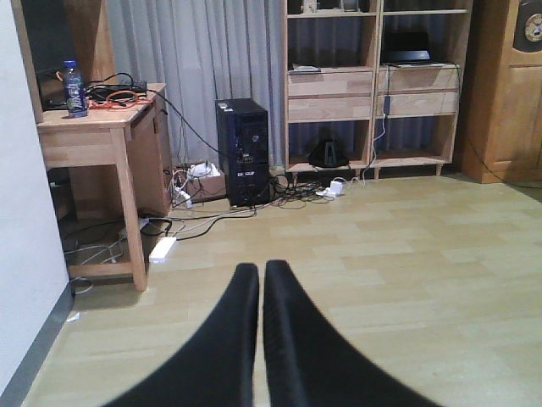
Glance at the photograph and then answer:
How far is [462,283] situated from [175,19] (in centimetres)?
240.0

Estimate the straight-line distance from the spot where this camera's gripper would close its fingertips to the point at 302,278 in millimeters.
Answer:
1763

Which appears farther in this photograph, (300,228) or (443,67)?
(443,67)

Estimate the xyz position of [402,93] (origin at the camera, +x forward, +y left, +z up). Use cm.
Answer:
(277.5, -92.5, 60.6)

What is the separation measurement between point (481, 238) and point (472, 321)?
0.73 m

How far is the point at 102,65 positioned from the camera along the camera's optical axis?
2.53 metres

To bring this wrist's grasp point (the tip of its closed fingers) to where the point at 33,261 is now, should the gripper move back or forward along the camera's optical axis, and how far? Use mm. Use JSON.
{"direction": "forward", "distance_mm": 1264}

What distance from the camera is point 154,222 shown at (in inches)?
94.83

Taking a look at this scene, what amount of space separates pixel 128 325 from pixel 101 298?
24.1 centimetres

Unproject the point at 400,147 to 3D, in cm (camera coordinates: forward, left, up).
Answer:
(331.1, -109.2, 29.8)

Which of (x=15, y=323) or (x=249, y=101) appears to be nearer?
(x=15, y=323)

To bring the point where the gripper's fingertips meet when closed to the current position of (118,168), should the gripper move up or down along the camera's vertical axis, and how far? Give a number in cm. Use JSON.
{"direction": "up", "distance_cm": 9.6}

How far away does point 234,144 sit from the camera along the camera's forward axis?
246.7 centimetres

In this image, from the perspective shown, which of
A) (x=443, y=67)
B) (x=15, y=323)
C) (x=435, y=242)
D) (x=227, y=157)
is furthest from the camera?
(x=443, y=67)

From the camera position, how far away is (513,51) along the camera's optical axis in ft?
8.41

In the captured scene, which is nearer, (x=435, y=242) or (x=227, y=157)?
(x=435, y=242)

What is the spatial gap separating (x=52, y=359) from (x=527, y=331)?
163.1cm

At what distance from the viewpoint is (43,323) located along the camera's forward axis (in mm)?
1425

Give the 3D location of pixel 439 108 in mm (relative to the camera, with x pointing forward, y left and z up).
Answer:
(2832, -1191, 521)

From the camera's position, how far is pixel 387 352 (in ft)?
4.61

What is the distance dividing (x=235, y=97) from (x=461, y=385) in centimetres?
235.5

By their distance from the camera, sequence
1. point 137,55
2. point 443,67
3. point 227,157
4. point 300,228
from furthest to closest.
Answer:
point 137,55 → point 443,67 → point 227,157 → point 300,228

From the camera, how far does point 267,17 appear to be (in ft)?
9.64

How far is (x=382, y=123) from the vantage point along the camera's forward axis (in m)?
2.92

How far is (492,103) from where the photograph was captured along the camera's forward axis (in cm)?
269.0

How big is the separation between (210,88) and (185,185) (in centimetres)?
82.0

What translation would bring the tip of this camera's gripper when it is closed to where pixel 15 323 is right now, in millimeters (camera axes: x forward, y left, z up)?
(1125, 727, -375)
